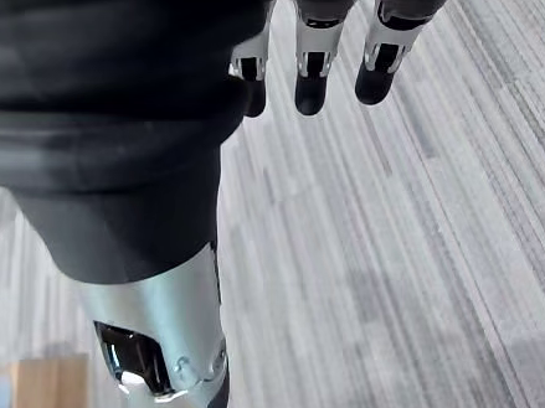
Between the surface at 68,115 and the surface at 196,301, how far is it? 1.6 inches
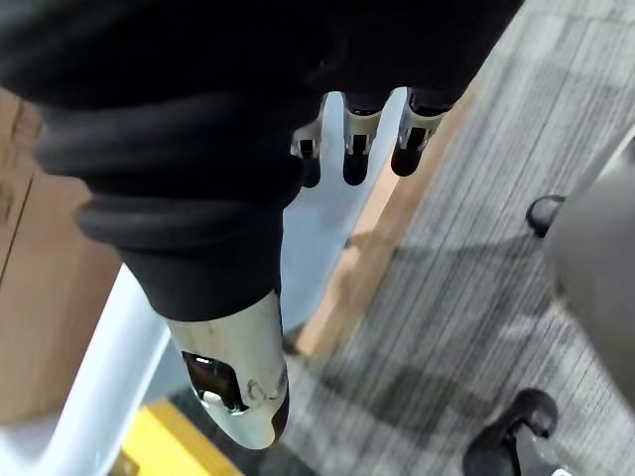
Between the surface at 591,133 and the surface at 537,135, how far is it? 2.9 inches
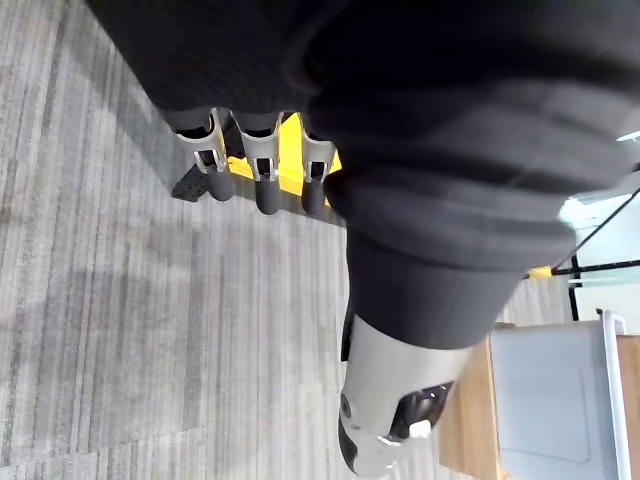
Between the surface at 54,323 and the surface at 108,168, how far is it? 10.8 inches
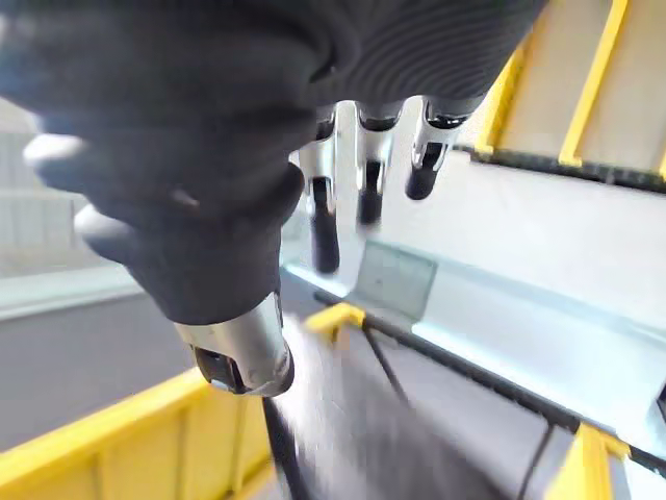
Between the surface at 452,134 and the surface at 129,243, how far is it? 5.1 inches
